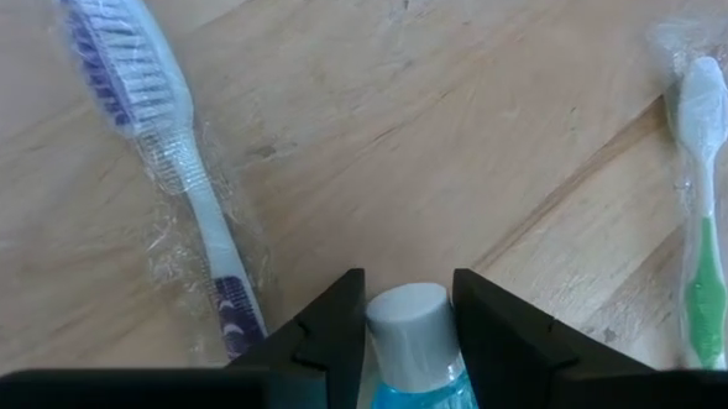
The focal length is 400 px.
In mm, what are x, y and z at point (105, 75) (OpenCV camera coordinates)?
(-44, -22, 69)

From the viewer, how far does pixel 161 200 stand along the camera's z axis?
0.270 feet

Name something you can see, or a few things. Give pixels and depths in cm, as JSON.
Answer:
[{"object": "small blue bottle", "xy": [413, 370], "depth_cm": 8.9}, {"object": "wrapped green toothbrush", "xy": [703, 221], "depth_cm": 13.8}, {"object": "wrapped purple toothbrush", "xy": [158, 148], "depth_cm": 7.7}]

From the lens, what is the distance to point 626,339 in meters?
0.130

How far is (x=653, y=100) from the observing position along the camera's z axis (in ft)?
0.412

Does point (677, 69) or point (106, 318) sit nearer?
point (106, 318)

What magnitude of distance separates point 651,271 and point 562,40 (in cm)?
8.3

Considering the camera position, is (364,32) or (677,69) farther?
(677,69)

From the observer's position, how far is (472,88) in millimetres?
106

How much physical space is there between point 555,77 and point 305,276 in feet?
0.292

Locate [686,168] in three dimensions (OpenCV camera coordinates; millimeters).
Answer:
(110, -12, 133)

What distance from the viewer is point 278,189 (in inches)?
3.70

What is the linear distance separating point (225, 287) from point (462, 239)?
6.3cm

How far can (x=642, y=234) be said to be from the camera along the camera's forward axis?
130mm

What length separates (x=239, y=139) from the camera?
9.0cm

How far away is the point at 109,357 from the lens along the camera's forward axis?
87 millimetres

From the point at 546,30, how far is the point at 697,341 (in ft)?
0.397
